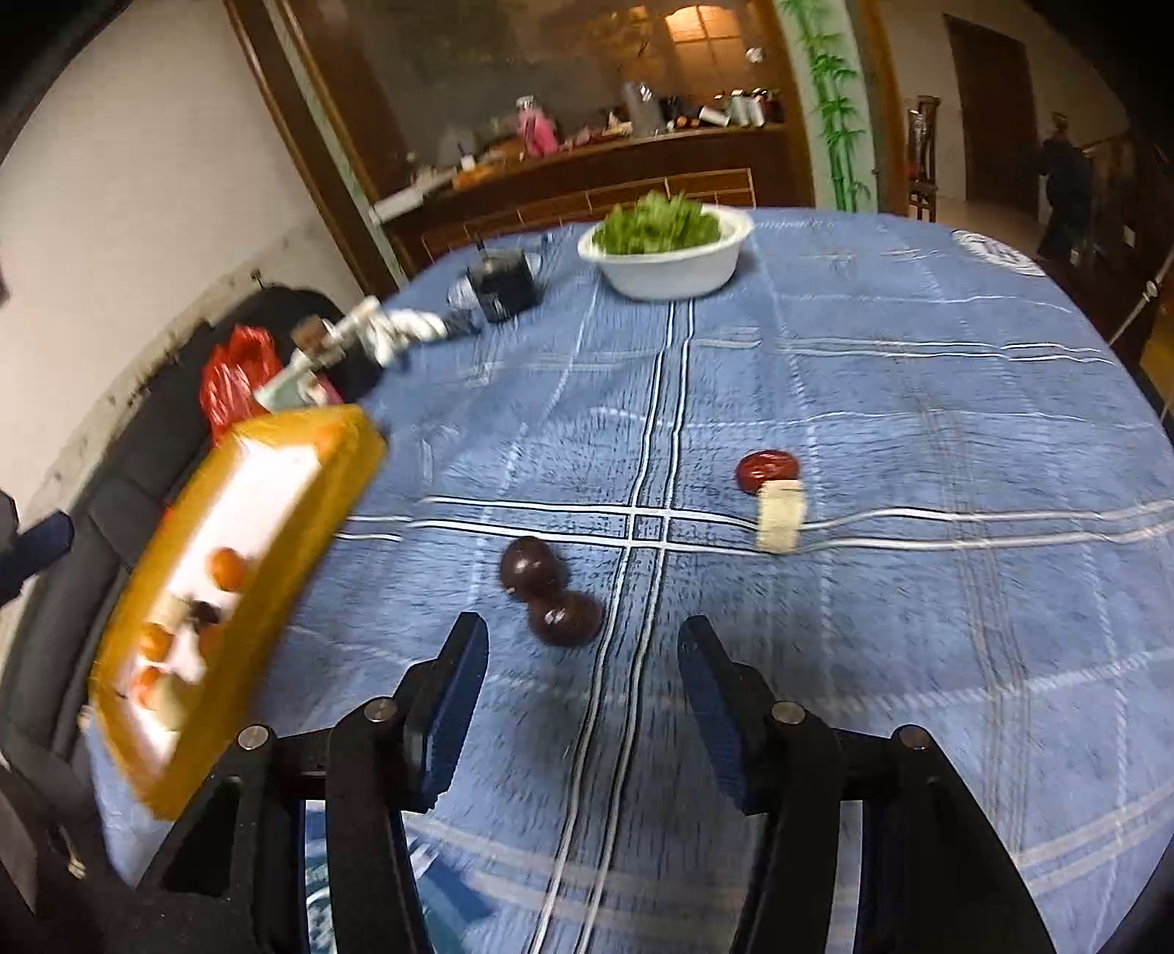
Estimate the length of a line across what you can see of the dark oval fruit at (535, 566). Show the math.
True span: about 2.6 cm
Endpoints: (499, 575), (561, 561)
Span in pixels = sqrt((561 - 499)^2 + (575 - 561)^2) = 64 px
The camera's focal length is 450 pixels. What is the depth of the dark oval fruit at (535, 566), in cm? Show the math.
Depth = focal length * true span / span in pixels = 450 * 2.6 / 64 = 18.3 cm
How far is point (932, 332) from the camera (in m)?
0.23
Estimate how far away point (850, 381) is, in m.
0.22
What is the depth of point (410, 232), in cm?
113.7
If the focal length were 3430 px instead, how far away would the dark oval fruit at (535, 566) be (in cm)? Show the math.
Depth = focal length * true span / span in pixels = 3430 * 2.6 / 64 = 139.3 cm
